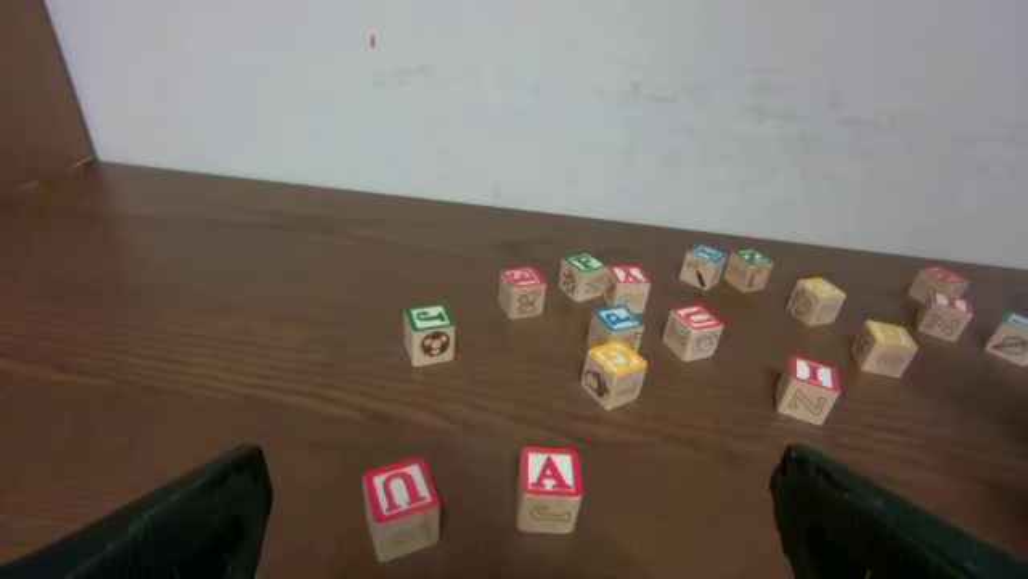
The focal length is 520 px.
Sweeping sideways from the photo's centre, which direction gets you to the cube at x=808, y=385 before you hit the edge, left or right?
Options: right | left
right

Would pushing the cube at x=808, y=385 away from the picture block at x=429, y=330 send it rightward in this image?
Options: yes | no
yes

